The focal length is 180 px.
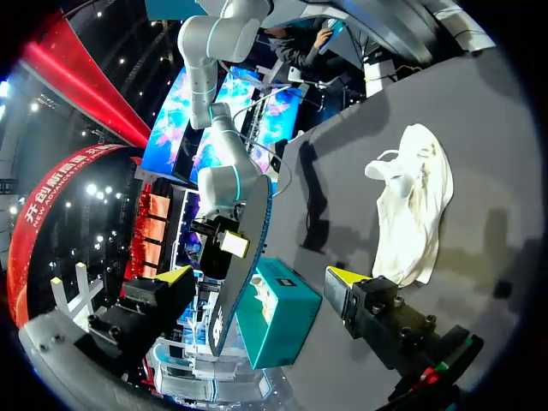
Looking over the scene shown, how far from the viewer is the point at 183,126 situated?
224.6 cm

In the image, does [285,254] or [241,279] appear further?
[285,254]

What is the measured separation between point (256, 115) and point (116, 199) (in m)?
4.80

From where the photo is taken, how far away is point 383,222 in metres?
0.24

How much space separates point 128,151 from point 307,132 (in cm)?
548.8

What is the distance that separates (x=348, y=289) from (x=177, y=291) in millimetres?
87

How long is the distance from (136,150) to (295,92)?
14.901 feet

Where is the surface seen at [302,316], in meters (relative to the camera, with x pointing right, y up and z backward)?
(0.094, -0.305, -0.424)

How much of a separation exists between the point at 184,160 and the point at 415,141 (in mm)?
2856

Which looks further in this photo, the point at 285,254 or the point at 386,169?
the point at 285,254

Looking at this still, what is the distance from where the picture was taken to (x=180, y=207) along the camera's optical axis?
5.58 meters

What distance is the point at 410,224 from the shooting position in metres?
0.20

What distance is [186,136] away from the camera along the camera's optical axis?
93.99 inches

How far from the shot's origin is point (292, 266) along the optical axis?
25.85 inches

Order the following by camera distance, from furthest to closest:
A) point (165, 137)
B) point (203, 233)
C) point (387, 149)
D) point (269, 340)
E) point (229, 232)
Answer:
point (165, 137) → point (269, 340) → point (387, 149) → point (203, 233) → point (229, 232)

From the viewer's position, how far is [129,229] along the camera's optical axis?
4680 millimetres

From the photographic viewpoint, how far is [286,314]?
40.8 centimetres

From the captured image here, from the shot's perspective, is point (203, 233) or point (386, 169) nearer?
point (386, 169)

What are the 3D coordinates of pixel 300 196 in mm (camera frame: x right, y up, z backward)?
(130, 36, -743)

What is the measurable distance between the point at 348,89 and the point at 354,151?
156.9cm

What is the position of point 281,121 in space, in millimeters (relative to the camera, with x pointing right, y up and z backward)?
(184, 1215, -2427)

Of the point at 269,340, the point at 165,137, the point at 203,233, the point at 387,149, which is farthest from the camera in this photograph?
the point at 165,137

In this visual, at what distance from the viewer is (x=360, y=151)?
446 mm
